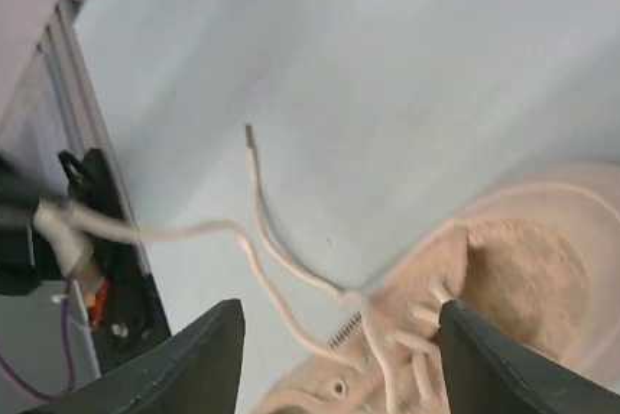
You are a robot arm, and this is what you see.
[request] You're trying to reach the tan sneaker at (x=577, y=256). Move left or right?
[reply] right
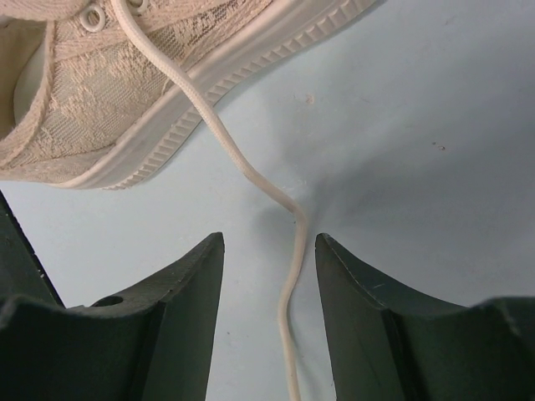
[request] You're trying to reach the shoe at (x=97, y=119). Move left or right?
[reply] left
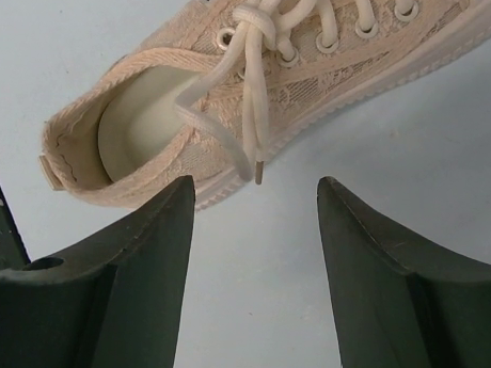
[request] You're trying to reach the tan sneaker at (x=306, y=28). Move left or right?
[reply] right
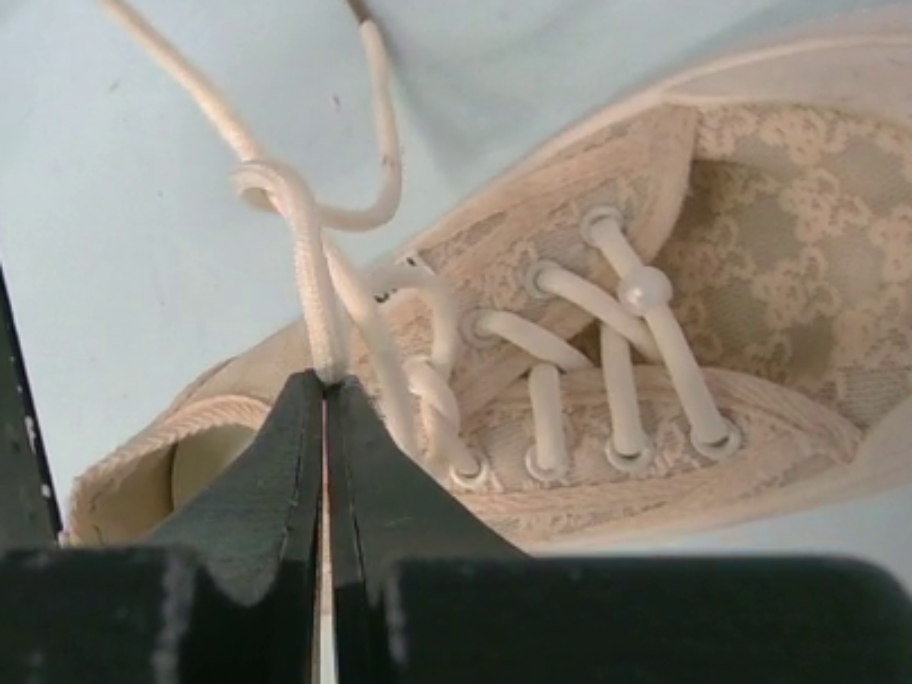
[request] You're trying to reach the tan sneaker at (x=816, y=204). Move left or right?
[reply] right
